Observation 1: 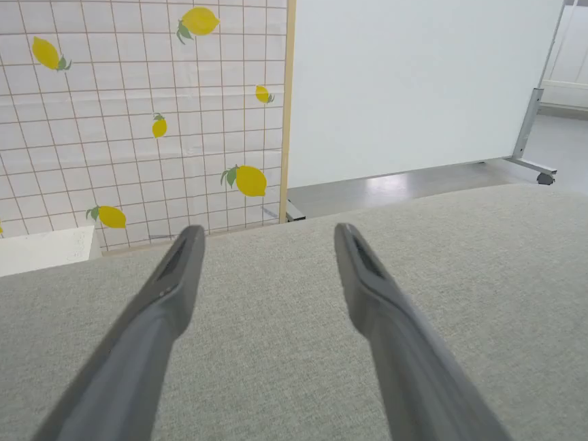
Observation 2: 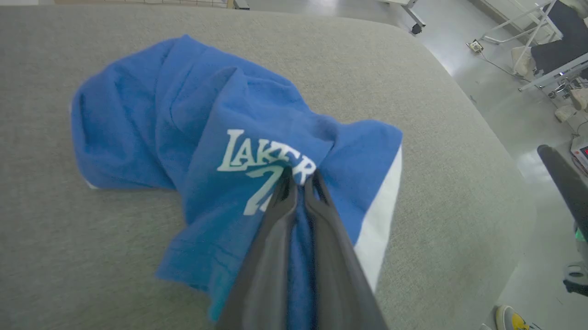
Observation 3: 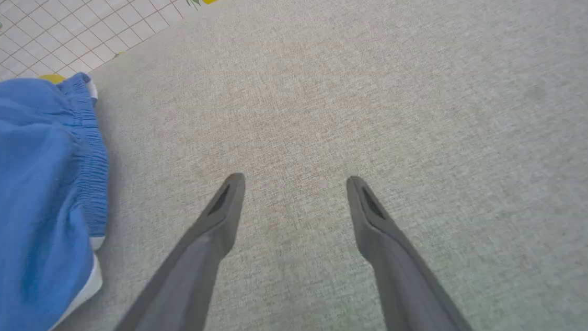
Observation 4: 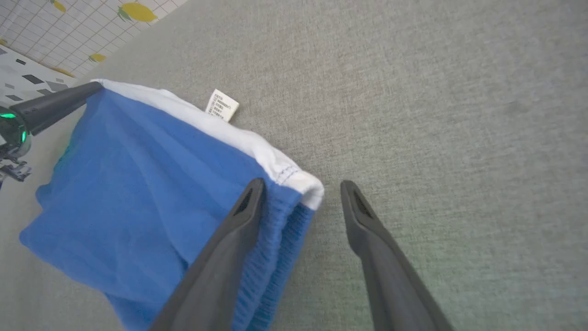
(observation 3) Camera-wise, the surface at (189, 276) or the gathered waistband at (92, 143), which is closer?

Pretty sure it's the surface at (189, 276).

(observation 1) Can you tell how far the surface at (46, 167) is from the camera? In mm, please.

Maybe 606 mm.

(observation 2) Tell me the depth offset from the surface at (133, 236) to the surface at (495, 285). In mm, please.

115 mm more distance.

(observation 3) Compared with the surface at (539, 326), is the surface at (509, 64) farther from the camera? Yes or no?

yes

